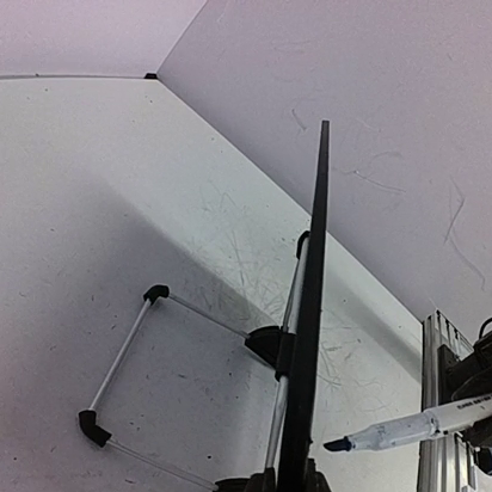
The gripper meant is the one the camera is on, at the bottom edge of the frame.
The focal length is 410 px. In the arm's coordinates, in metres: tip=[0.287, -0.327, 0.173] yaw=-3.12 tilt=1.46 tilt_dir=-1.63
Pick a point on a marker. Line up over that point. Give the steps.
Marker: at (435, 423)
Going straight down, the gripper lands: below the image
Gap right in the image ≈ 0.035 m
Gap up in the image ≈ 0.019 m
Image right, in the arm's axes = (cos(yaw), sin(yaw)) = (cos(-3.12), sin(-3.12)) = (-1.000, -0.022)
Image up, in the arm's axes = (-sin(yaw), cos(yaw)) = (0.022, -1.000)
Move = gap right × image right + gap up × image up = 0.035 × (-1.000, -0.022) + 0.019 × (0.022, -1.000) = (-0.035, -0.020) m
Goal = tip + move = (0.287, -0.327) + (-0.035, -0.020) = (0.252, -0.347) m
Length of the move = √((-0.035)² + (-0.020)²) = 0.040 m
Already lined up (within 0.02 m)? 0.040 ≥ 0.02, so no
